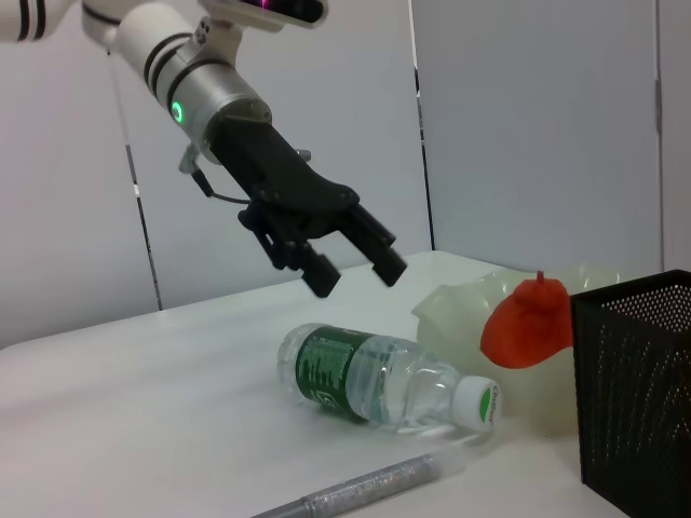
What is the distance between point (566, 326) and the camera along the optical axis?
1.571 ft

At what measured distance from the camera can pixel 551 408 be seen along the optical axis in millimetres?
442

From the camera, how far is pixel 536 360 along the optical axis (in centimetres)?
47.6

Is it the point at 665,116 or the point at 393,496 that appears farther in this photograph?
the point at 665,116

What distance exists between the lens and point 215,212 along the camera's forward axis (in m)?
0.88

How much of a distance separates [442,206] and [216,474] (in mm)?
612

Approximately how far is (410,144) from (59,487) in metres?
0.67

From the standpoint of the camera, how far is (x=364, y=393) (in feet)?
1.45

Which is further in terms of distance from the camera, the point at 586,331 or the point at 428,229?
the point at 428,229

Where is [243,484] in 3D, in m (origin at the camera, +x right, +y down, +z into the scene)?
(-0.069, 0.140, 0.413)

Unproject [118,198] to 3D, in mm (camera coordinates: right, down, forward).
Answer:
(-296, -79, 832)

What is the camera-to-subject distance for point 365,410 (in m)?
0.45

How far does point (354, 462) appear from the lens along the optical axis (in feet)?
1.38

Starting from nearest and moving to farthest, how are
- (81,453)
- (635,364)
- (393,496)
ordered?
(635,364) < (393,496) < (81,453)

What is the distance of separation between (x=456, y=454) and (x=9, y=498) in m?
0.29

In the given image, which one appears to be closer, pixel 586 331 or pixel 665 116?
pixel 586 331

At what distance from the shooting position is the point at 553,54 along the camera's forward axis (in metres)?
0.69

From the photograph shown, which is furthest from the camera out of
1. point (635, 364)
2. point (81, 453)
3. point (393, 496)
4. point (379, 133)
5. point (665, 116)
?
point (379, 133)

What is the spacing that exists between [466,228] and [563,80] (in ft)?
0.89

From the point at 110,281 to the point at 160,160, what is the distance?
6.61 inches

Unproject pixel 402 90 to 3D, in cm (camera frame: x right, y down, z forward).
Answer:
(7.1, -24.4, 93.8)

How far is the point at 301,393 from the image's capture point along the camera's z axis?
49.8 cm

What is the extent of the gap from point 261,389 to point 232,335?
0.552 ft
